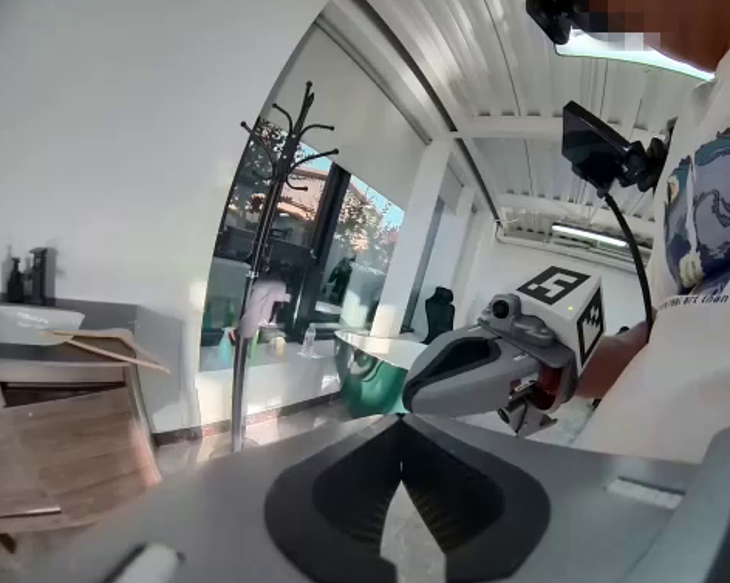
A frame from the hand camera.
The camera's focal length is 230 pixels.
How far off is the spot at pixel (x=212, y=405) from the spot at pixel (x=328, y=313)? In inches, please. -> 42.9 inches
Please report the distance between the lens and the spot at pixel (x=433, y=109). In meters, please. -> 1.772 meters
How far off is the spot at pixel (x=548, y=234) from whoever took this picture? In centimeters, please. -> 330.7 centimeters
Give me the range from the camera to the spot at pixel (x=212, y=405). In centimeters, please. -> 109.6 centimeters
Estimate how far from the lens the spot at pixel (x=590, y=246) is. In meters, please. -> 2.756 meters
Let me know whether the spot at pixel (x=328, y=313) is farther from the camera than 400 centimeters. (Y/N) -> N
